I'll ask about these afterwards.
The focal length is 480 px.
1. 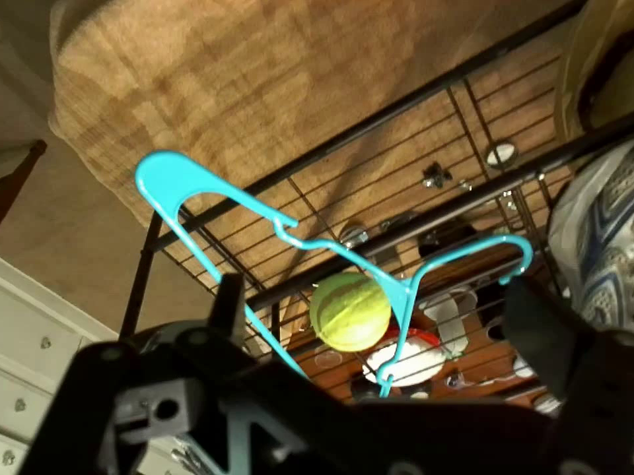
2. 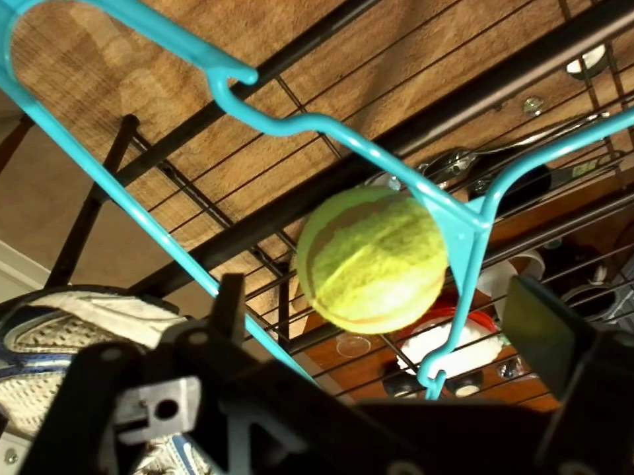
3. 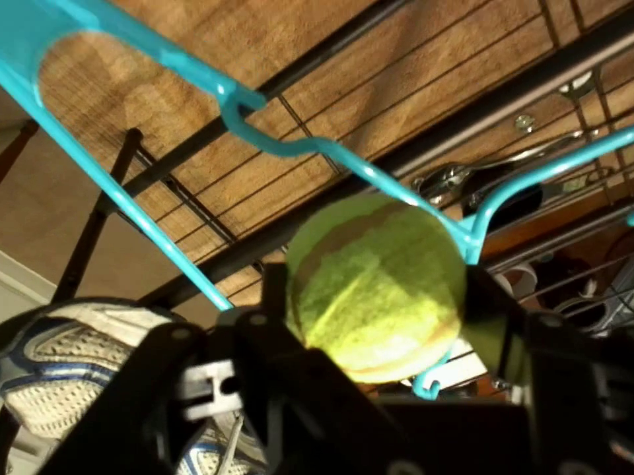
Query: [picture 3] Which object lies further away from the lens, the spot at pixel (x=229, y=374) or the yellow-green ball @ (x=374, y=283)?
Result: the yellow-green ball @ (x=374, y=283)
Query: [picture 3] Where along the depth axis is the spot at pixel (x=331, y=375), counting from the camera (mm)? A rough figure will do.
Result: 94 mm
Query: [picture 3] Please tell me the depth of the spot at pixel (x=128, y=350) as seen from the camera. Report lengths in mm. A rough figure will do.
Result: 233 mm
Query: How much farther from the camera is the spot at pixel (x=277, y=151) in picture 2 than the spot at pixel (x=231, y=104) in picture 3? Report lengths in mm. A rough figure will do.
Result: 383 mm
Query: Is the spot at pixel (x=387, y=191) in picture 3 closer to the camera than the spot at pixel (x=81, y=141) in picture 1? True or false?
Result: true
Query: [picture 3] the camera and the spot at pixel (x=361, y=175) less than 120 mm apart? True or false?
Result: false
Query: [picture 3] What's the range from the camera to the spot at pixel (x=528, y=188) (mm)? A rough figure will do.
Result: 597 mm
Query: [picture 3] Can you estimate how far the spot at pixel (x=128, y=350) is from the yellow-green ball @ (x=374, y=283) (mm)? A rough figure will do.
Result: 146 mm
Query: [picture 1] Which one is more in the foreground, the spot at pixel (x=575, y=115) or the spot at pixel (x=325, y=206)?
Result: the spot at pixel (x=575, y=115)
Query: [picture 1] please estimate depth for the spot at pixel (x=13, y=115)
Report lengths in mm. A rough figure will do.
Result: 1402 mm
